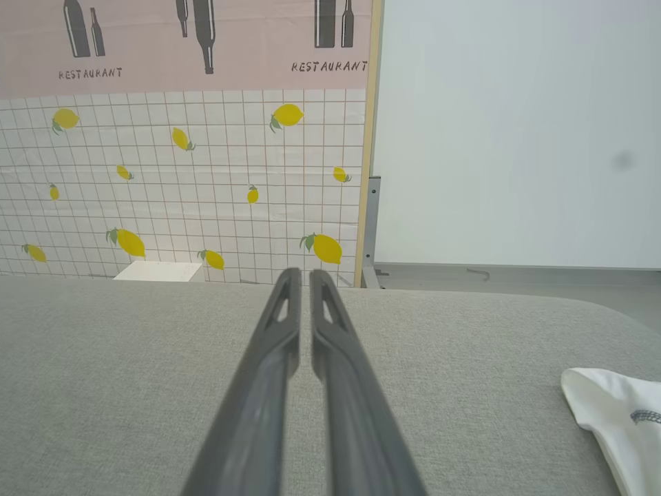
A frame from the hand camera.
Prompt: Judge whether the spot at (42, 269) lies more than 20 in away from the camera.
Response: Yes

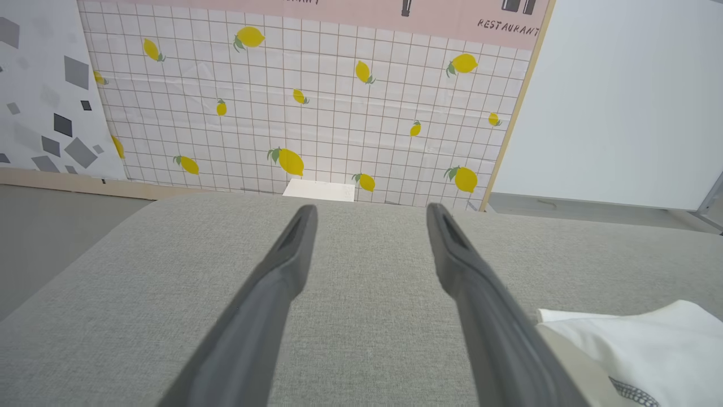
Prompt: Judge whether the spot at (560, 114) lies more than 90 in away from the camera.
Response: No

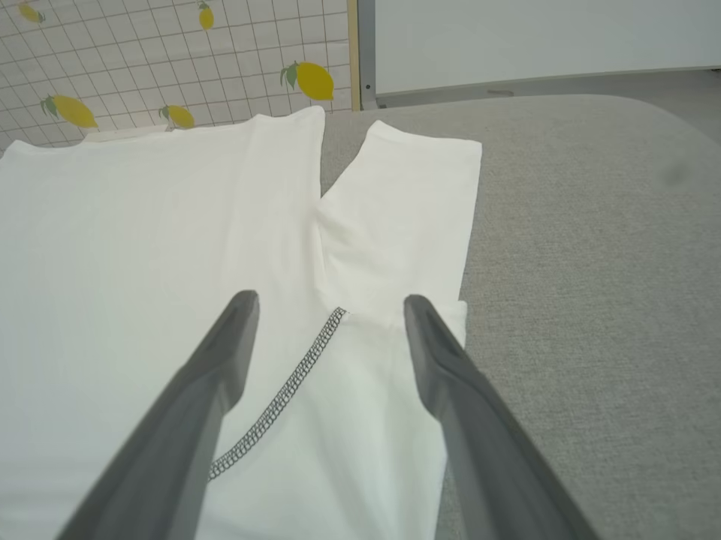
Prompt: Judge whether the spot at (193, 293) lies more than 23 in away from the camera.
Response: No

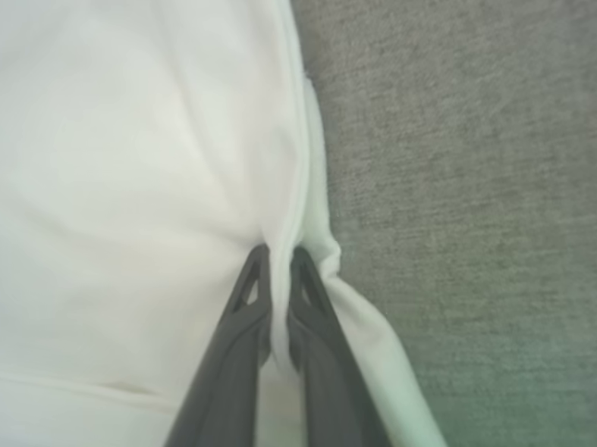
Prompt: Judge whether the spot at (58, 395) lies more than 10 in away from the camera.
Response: No

